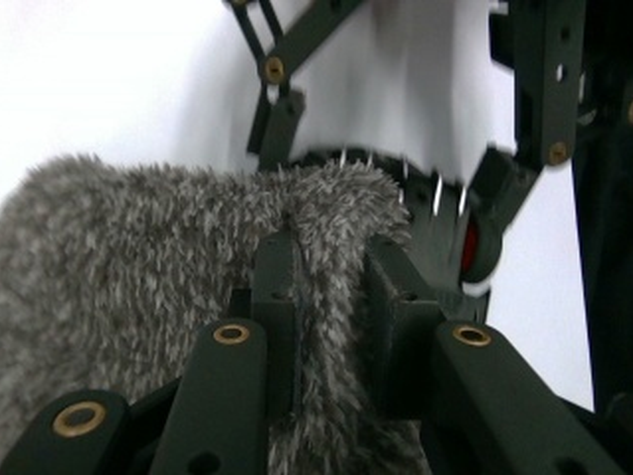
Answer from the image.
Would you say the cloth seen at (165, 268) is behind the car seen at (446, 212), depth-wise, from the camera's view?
no
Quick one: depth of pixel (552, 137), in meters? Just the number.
0.13
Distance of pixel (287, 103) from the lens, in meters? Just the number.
0.13
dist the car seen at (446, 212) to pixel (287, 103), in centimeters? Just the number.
6
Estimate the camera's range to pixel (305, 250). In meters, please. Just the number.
0.09
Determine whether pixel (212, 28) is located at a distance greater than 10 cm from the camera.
yes
